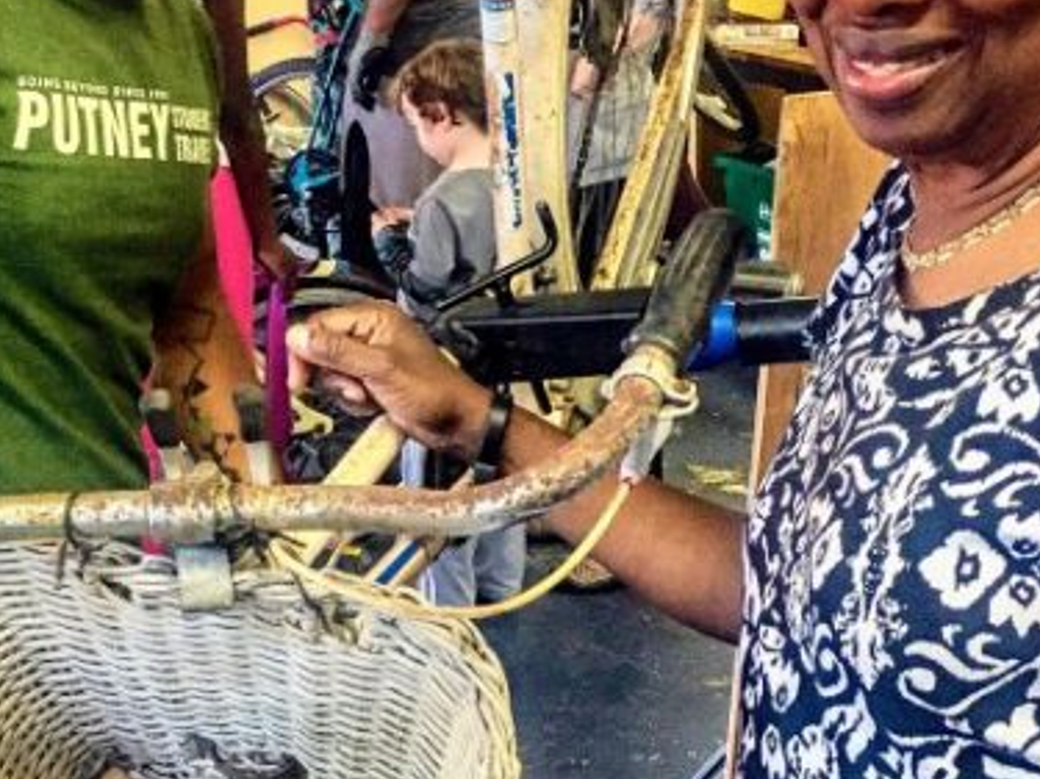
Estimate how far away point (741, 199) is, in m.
4.855
